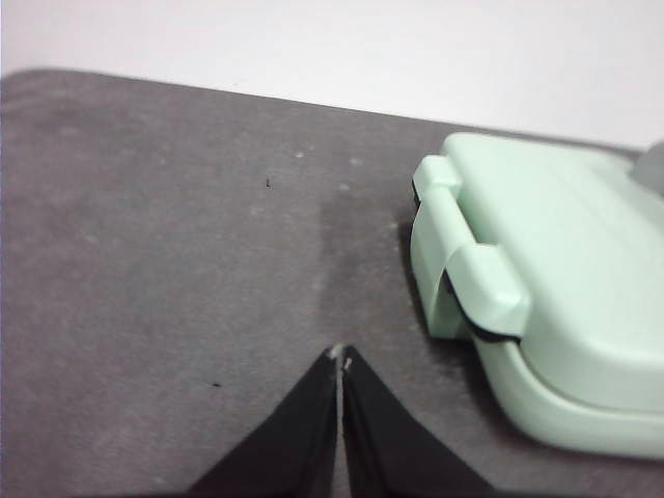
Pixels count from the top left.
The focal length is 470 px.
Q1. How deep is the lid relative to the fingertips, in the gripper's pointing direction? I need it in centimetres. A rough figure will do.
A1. 17

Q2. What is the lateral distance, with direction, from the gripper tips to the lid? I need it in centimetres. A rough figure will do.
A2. right: 13

